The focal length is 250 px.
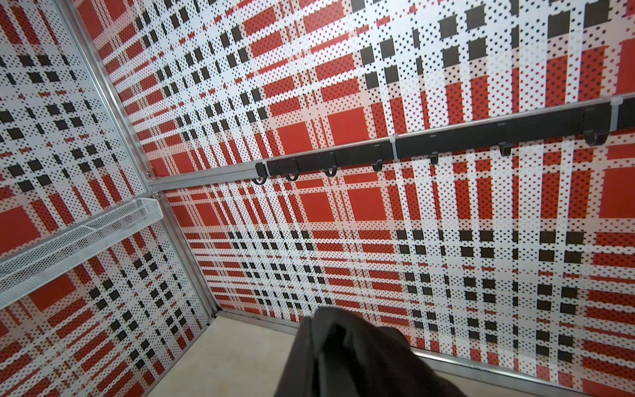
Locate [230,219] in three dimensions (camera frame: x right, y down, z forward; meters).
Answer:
(-0.240, 0.054, 0.709)

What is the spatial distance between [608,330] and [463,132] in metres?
0.398

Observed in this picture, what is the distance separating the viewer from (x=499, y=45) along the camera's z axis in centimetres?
30.9

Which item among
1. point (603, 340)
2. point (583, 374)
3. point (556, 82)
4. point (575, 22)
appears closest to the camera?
point (575, 22)

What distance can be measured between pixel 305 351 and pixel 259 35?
0.486 m

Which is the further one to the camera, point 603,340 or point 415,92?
point 603,340

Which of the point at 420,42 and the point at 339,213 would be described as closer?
the point at 420,42

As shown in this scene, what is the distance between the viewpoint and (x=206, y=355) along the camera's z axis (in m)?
0.742

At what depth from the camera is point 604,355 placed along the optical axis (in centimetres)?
42.8

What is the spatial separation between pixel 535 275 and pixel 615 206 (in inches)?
5.77

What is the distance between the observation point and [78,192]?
634mm

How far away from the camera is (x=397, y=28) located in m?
0.346

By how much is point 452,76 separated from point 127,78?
0.745 meters

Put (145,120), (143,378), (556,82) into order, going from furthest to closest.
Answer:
(143,378) > (145,120) > (556,82)

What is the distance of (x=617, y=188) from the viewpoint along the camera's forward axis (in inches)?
12.76

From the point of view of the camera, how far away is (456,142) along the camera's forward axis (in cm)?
34.6

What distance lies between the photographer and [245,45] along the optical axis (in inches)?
18.00

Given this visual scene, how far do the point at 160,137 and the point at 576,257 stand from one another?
0.898m

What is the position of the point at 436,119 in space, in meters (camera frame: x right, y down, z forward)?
(0.181, -0.112, 0.377)

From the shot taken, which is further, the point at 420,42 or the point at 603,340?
the point at 603,340

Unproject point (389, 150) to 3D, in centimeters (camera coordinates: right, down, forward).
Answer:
(11.3, -7.1, 39.1)

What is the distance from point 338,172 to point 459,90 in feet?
0.773

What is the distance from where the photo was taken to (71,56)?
62.5cm
